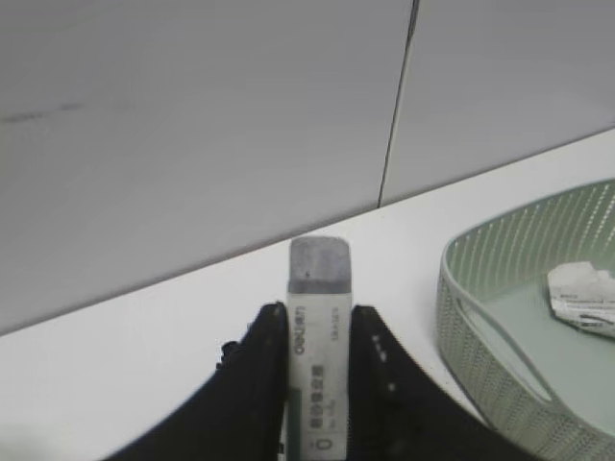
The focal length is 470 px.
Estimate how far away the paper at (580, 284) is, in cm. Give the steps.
Real span ≈ 5.0 cm
Edges: (580, 261), (580, 329)
Span in the image = 329 − 261 = 68 px
Depth = focal length × real span / span in the image = 470 × 5.0 / 68 = 34.6 cm
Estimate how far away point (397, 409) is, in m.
0.074
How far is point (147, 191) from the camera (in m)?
0.335
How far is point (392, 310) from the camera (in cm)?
36.1
